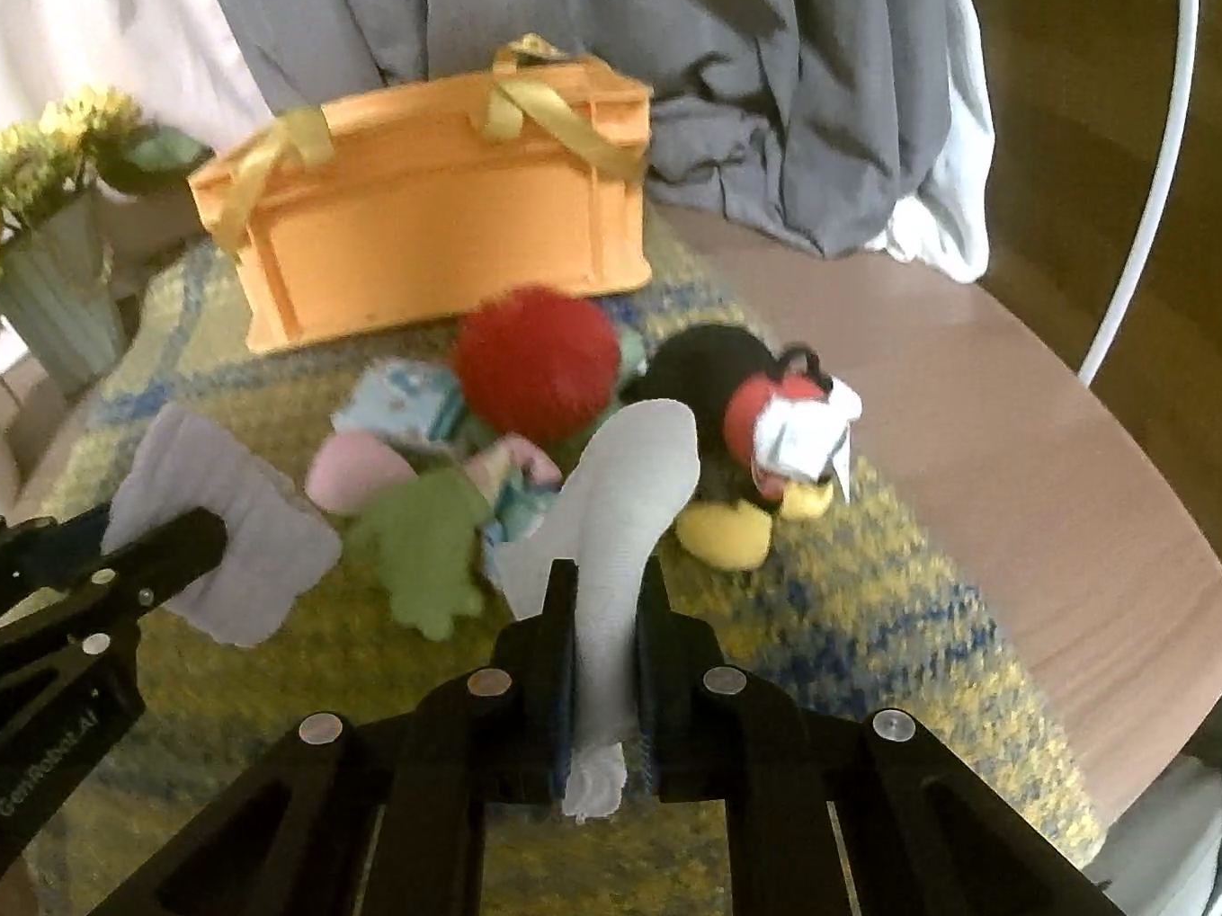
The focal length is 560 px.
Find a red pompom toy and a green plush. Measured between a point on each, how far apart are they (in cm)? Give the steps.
Red pompom toy: at (537, 358), depth ~ 22.9 cm
Green plush: at (416, 529), depth ~ 17.9 cm
Difference across the image ~ 7.3 cm
Depth difference = 22.9 - 17.9 = 5.0 cm
Straight-line distance = sqrt(difference across the image**2 + depth difference**2) = sqrt(7.3**2 + 5.0**2) = 8.8 cm
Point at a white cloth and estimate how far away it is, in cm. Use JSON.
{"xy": [281, 548], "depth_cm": 14.7}
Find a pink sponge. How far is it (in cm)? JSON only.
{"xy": [352, 463], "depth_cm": 22.7}
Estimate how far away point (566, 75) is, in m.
0.396
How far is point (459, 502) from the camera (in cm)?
18.7
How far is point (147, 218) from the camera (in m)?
0.424
